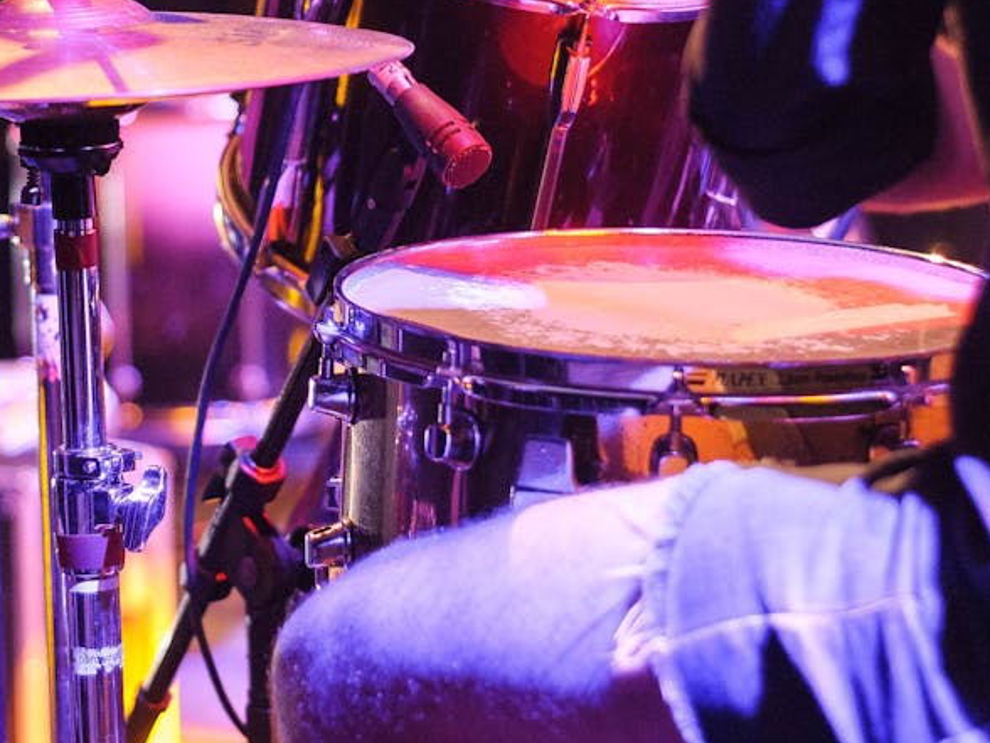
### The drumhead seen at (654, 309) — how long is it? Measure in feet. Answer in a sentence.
A ruler laid along the drumhead seen at (654, 309) would read about 1.2 feet.

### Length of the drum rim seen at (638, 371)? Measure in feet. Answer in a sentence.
The longest measurement of the drum rim seen at (638, 371) is around 1.1 feet.

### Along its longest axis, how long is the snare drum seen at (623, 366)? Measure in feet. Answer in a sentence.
Along its longest axis, the snare drum seen at (623, 366) measures 1.2 feet.

